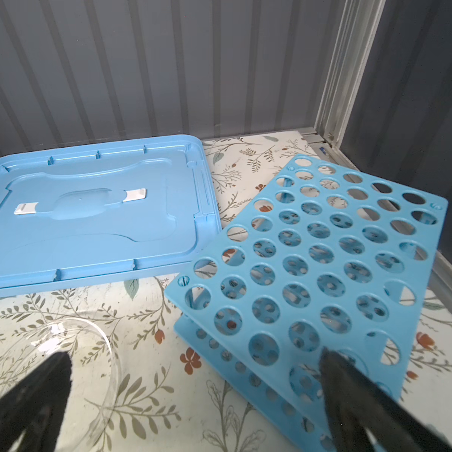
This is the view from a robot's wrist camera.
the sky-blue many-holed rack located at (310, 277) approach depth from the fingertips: 70mm
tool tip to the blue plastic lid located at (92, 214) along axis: 218mm
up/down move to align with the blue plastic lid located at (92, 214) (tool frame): down: 45mm
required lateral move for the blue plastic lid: left
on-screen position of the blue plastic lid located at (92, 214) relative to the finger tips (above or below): above
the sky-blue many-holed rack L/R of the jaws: right
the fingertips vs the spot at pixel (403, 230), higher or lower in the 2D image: lower
